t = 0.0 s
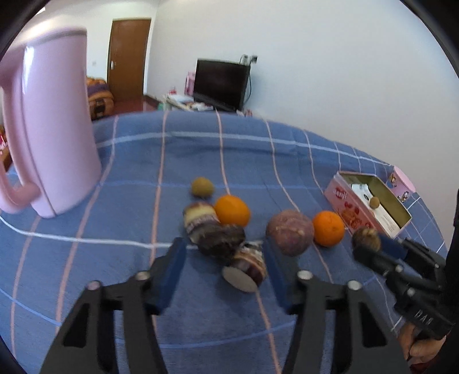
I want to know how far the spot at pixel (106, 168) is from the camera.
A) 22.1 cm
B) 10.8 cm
A
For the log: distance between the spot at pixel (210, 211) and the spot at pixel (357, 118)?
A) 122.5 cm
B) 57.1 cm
A
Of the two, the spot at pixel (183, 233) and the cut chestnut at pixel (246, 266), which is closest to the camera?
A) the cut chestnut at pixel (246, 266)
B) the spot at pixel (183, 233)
A
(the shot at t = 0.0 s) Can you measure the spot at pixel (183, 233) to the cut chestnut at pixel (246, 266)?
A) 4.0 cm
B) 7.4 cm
B
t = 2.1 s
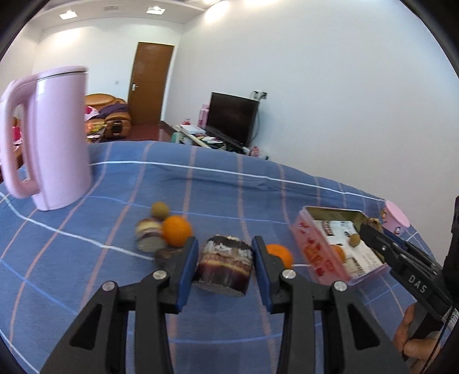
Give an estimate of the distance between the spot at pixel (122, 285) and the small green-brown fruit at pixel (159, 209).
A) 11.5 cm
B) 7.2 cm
A
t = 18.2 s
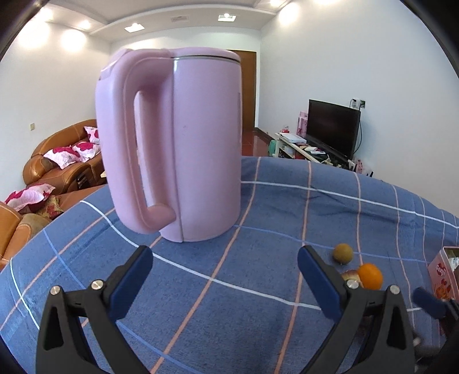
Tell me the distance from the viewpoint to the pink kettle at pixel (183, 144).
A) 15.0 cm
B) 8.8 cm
A
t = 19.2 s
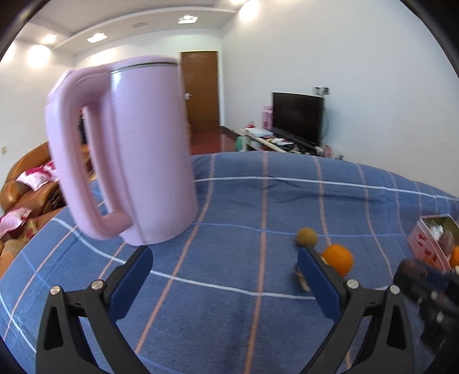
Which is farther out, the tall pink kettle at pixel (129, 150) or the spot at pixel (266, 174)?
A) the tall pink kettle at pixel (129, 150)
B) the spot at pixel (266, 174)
B
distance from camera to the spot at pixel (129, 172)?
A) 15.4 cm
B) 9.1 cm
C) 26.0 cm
A
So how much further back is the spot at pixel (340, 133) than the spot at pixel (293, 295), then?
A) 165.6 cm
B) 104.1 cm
B
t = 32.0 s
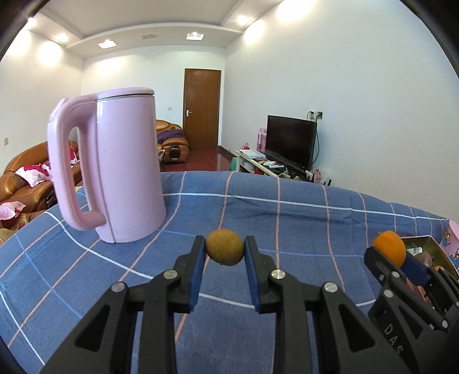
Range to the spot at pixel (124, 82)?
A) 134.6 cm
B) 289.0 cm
B
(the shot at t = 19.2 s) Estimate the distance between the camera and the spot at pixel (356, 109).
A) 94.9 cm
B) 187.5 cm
A
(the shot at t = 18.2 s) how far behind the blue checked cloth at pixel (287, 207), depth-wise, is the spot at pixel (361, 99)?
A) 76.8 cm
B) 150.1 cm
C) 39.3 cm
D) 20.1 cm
A
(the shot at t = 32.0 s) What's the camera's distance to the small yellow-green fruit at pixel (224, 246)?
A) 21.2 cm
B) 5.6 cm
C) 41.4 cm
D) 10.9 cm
D
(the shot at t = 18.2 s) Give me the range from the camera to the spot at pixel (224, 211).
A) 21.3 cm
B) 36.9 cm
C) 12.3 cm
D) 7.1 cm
A
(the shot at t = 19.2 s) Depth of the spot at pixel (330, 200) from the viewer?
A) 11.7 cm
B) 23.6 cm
B
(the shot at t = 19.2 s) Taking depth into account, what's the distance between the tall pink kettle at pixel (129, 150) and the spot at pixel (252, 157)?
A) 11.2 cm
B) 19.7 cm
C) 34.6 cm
B
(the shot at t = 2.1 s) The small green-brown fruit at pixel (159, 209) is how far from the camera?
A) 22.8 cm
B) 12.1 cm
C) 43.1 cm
A
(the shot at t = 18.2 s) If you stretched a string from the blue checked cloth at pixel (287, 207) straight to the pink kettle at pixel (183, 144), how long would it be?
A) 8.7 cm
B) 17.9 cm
B
